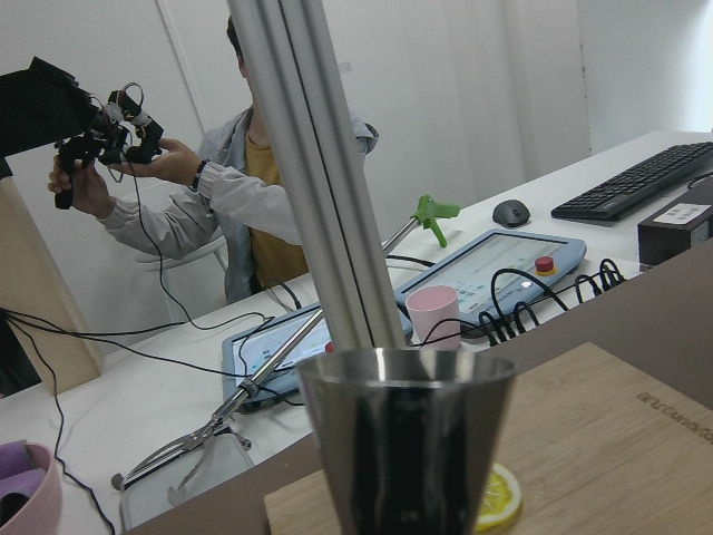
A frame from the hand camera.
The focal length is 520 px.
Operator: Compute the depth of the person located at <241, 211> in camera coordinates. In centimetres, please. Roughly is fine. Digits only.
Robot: 106
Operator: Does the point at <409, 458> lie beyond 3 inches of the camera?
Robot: yes
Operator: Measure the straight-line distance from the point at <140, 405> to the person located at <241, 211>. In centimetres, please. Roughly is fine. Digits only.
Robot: 42
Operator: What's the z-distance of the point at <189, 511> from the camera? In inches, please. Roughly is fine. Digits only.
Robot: 18
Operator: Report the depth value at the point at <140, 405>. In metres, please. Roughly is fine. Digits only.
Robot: 0.84
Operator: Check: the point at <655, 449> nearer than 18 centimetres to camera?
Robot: no
